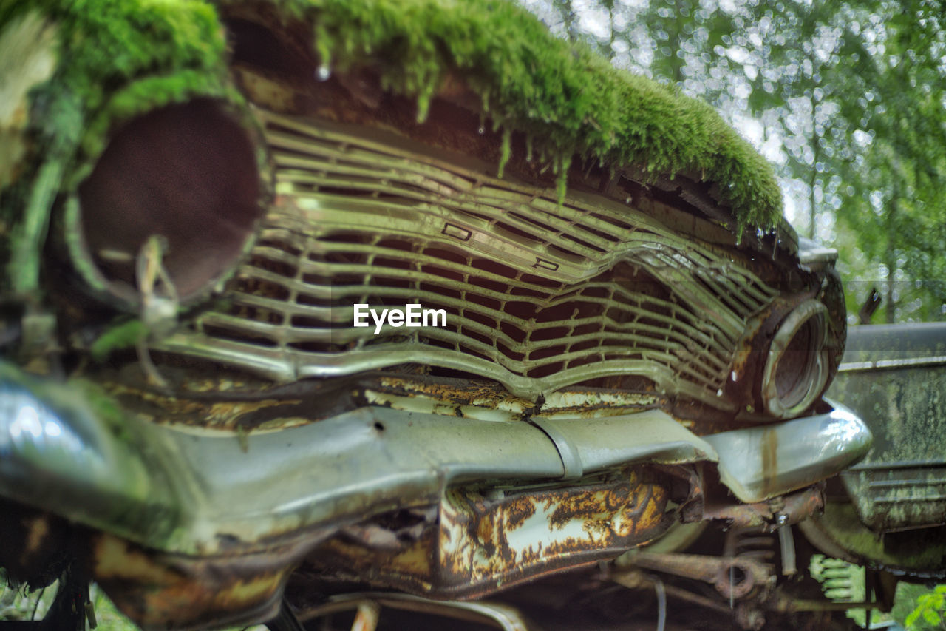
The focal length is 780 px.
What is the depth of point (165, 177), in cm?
73.7
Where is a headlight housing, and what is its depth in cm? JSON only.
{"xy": [168, 202], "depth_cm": 74.8}
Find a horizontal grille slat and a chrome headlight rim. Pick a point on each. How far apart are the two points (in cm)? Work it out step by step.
Horizontal grille slat: at (472, 272), depth ≈ 91.0 cm
Chrome headlight rim: at (236, 249), depth ≈ 74.6 cm
Difference across the image ≈ 22.4 cm
Depth difference = 91.0 - 74.6 = 16.4 cm
Total distance = √(difference across the image² + depth difference²) = √(22.4² + 16.4²) = 27.8 cm
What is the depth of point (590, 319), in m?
1.05
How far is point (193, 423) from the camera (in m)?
0.77
